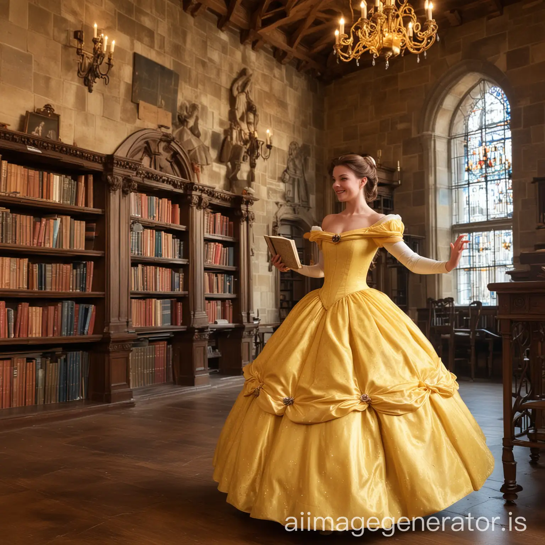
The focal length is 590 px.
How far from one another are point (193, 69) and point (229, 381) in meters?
4.28

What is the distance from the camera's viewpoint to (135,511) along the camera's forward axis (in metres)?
2.60

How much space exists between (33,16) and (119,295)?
296cm

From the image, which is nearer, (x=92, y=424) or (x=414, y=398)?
(x=414, y=398)

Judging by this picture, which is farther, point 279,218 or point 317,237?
point 279,218

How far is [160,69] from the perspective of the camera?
24.6 ft

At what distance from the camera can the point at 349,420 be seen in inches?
85.9

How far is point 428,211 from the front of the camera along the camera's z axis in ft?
32.5

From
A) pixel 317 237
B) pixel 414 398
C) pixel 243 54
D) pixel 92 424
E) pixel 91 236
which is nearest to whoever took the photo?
pixel 414 398

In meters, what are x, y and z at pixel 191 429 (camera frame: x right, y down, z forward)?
(-0.63, 1.22, 4.58)

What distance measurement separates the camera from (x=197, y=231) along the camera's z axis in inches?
284

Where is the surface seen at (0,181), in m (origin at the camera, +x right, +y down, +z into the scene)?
(-2.33, -0.78, 5.04)

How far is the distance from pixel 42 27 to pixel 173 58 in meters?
2.05

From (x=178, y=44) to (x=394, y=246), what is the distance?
20.4 ft

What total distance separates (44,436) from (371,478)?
309 centimetres

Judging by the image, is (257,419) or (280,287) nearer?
(257,419)

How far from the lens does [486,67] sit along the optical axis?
9227mm

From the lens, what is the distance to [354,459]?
211cm

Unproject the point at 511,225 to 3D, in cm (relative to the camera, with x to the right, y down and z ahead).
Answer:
(386, -76, 948)

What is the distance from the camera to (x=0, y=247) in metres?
4.95

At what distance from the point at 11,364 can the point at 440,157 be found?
25.2 ft

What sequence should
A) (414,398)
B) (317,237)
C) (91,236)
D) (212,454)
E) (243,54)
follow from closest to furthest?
1. (414,398)
2. (317,237)
3. (212,454)
4. (91,236)
5. (243,54)

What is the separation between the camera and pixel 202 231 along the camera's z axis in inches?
287
